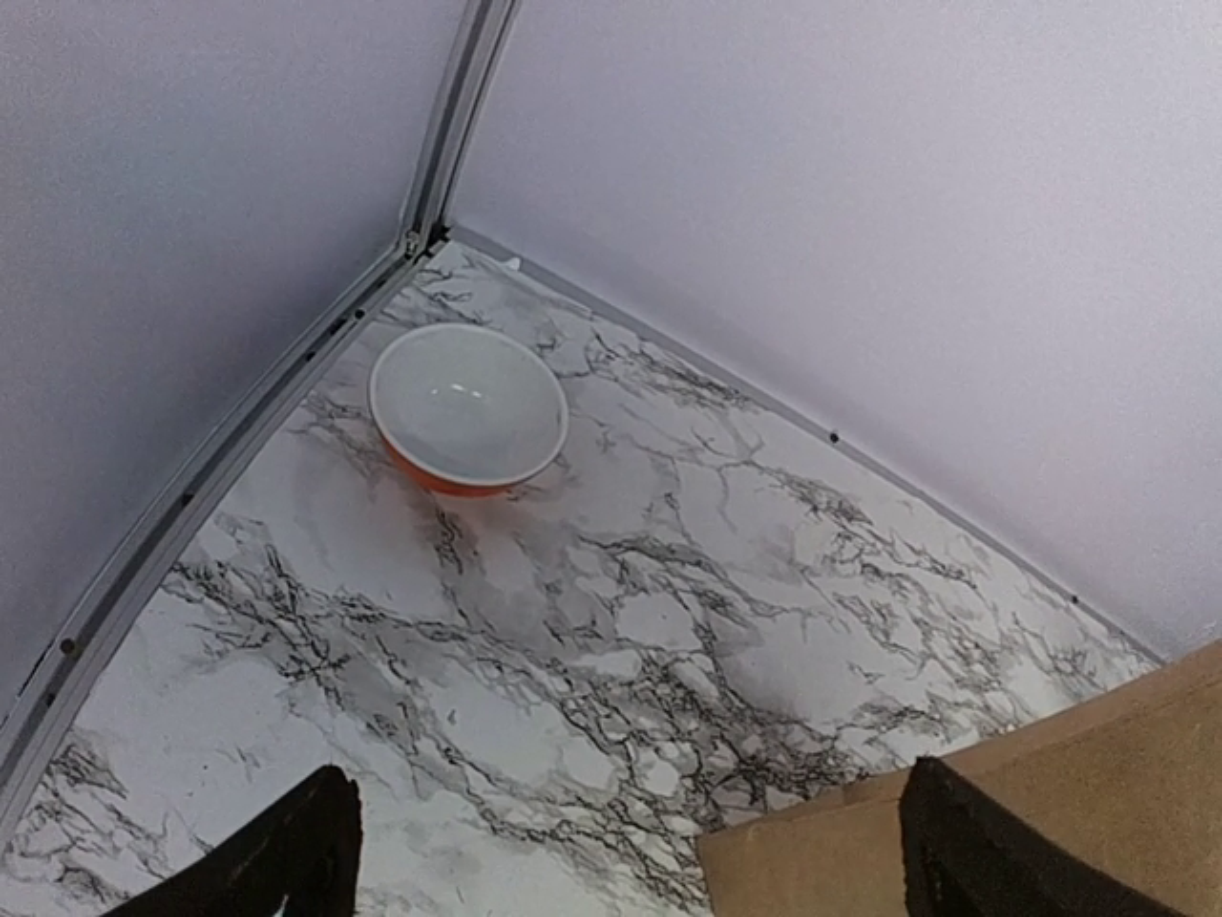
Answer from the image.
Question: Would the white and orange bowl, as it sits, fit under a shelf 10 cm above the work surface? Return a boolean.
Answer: true

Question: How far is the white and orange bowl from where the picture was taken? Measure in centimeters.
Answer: 39.7 cm

